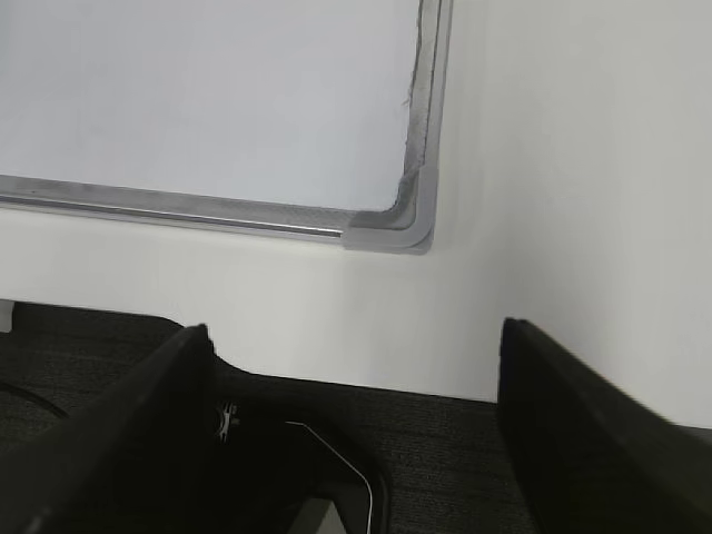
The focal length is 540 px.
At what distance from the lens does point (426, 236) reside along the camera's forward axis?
0.279 meters

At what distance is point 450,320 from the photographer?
0.923 feet

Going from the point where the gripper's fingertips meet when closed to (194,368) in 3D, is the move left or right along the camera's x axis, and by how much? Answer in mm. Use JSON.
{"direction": "left", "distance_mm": 30}

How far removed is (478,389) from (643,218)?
0.123 m

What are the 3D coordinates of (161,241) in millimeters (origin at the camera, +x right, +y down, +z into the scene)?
(-110, -3, 307)

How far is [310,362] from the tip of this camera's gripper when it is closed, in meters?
0.168

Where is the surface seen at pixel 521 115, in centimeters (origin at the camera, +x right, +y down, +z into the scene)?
(9.0, -7.3, 30.4)

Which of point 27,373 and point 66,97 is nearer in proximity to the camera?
point 66,97

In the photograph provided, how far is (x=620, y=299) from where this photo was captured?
276mm

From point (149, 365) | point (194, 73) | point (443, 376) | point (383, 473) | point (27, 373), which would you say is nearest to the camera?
point (149, 365)

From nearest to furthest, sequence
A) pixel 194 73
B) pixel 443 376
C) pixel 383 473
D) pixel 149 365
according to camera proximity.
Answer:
pixel 149 365, pixel 443 376, pixel 194 73, pixel 383 473

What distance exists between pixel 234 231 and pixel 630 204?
211 millimetres

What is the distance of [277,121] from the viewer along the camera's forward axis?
0.311m

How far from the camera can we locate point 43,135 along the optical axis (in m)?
0.323

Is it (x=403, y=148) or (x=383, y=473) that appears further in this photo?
(x=383, y=473)

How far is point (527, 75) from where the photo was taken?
30.9 centimetres

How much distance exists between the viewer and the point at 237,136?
31.1 cm

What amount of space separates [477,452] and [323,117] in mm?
856

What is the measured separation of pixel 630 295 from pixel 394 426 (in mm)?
812

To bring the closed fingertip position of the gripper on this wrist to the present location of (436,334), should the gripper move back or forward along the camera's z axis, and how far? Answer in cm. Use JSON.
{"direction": "forward", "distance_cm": 15.9}

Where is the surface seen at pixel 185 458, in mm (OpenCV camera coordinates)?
(-32, 40, 102)

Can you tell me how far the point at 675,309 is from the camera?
27.2 centimetres

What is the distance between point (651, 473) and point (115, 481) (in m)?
0.069

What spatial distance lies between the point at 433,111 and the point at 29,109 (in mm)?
239

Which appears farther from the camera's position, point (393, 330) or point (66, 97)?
point (66, 97)

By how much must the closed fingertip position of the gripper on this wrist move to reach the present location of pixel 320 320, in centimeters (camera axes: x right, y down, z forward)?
(-1.9, 1.4, 16.7)

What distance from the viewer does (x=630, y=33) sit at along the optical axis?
309 millimetres
